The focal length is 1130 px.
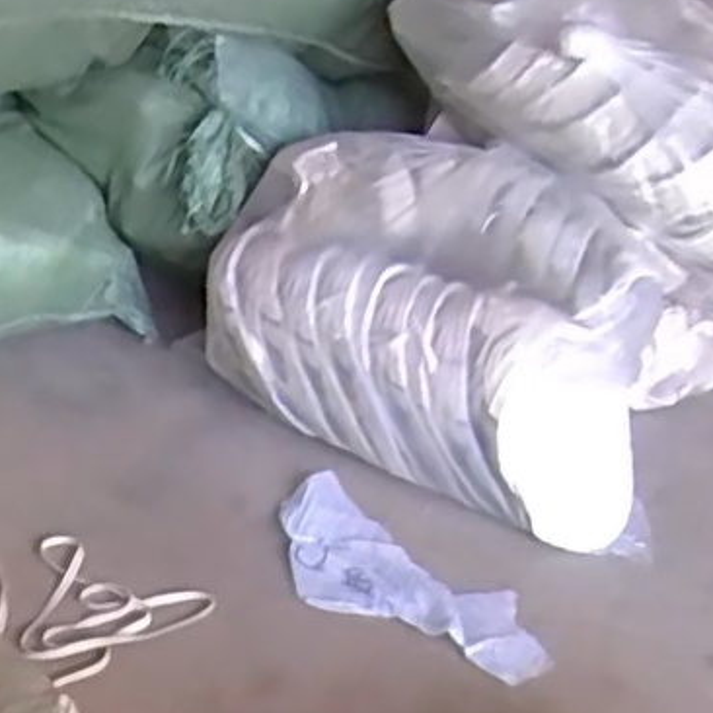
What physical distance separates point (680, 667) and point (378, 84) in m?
0.82

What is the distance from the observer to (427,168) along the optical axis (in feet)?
3.49

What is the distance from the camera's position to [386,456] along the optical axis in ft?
3.58

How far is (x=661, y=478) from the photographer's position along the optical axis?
1123 millimetres

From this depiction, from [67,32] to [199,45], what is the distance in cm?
14.5

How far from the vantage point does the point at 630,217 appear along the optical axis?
102.6cm

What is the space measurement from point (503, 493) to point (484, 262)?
21.2 cm

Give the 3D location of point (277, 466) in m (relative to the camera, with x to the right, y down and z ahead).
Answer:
(-0.079, 0.111, 1.132)

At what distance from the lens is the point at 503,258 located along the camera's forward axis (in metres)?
1.02

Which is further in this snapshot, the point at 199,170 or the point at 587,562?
the point at 199,170

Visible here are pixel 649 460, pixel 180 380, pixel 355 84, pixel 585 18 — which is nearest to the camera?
pixel 585 18

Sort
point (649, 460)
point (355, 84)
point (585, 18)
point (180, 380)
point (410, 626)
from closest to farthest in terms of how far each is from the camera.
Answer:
1. point (410, 626)
2. point (585, 18)
3. point (649, 460)
4. point (180, 380)
5. point (355, 84)

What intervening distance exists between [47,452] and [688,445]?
669 mm

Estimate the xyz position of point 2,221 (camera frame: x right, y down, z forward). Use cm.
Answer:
(-38.2, -14.5, 124.0)

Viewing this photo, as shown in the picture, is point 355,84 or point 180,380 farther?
point 355,84

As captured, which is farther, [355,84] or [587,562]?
[355,84]

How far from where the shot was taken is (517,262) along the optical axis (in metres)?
1.01

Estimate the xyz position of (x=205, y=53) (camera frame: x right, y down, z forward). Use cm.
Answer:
(-16.9, -33.8, 130.1)

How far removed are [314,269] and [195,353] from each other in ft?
1.13

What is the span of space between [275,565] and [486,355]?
26.8 centimetres

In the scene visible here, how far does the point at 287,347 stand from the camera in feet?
3.67

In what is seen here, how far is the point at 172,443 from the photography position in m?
1.20

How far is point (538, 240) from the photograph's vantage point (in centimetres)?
99.2
